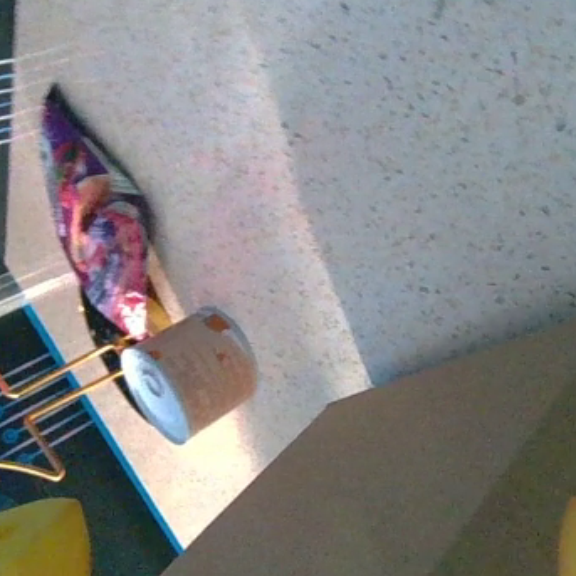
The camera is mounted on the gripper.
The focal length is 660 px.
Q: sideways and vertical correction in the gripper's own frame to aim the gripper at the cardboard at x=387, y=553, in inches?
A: Right: 0.6in, then down: 2.0in.
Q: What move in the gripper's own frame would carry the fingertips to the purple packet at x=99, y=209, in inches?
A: Left: 5.8in, then down: 3.0in, then forward: 13.9in.
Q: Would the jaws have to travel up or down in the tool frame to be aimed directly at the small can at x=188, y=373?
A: Down.
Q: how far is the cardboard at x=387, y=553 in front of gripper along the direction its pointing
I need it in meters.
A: About 0.042m.
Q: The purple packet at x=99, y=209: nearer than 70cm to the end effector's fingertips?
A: Yes.
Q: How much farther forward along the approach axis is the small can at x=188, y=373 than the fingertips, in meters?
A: About 0.284m.
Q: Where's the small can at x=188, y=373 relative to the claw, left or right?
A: Left.
